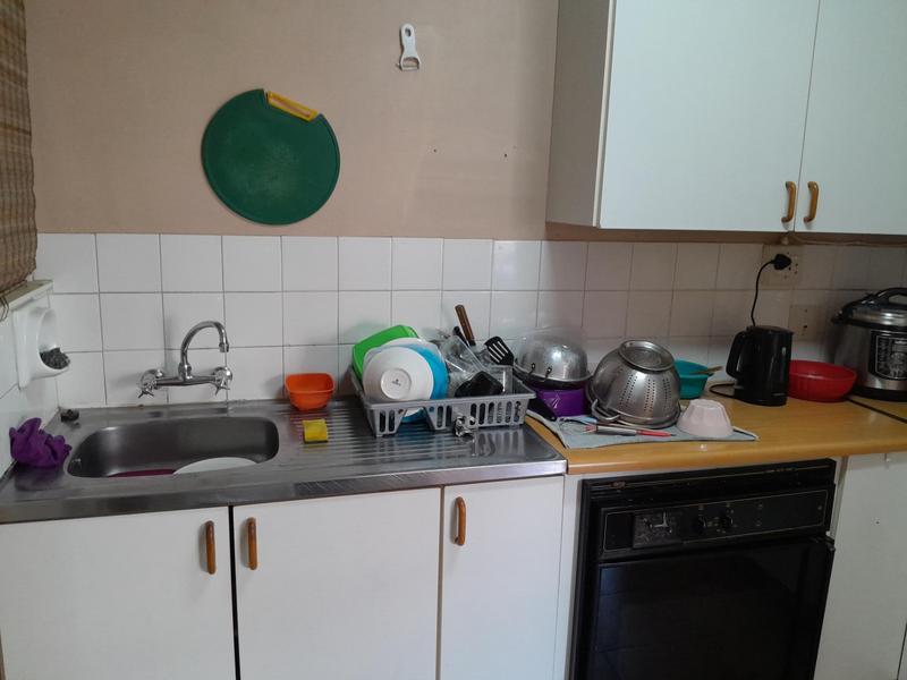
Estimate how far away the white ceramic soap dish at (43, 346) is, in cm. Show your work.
Endpoints: (30, 304), (30, 383)
Real size ≈ 18.7 cm
Apparent size = 383 - 304 = 79 px
Focal length ≈ 680 px
Depth = focal length * real size / apparent size = 680 * 18.7 / 79 = 161.0 cm
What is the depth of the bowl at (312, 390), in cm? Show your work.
Endpoints: (284, 388), (335, 388)
Real size ≈ 13.8 cm
Apparent size = 335 - 284 = 51 px
Depth = focal length * real size / apparent size = 680 * 13.8 / 51 = 184.0 cm
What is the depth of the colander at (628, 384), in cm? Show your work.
Endpoints: (587, 385), (680, 385)
Real size ≈ 24.2 cm
Apparent size = 680 - 587 = 93 px
Depth = focal length * real size / apparent size = 680 * 24.2 / 93 = 176.9 cm
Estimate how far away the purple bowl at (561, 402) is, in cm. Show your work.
Endpoints: (536, 404), (588, 404)
Real size ≈ 14.5 cm
Apparent size = 588 - 536 = 52 px
Depth = focal length * real size / apparent size = 680 * 14.5 / 52 = 189.6 cm
